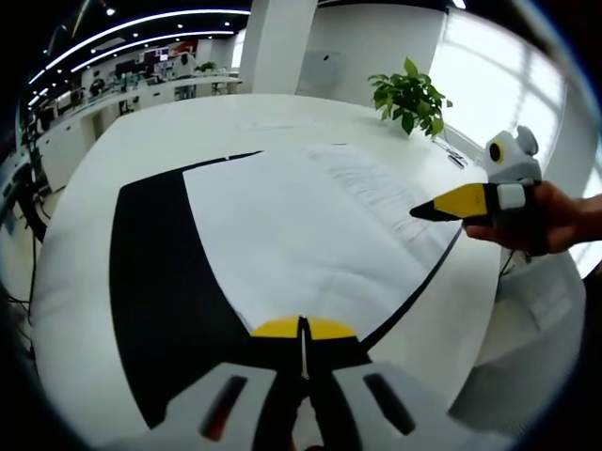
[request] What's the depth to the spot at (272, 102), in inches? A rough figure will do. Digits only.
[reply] 28
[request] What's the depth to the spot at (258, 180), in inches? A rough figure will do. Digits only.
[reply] 10
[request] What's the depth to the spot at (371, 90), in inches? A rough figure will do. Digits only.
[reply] 86
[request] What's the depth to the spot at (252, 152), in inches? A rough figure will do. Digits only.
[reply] 13
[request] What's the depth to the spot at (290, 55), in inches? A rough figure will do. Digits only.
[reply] 81
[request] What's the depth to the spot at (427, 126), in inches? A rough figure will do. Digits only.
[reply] 29
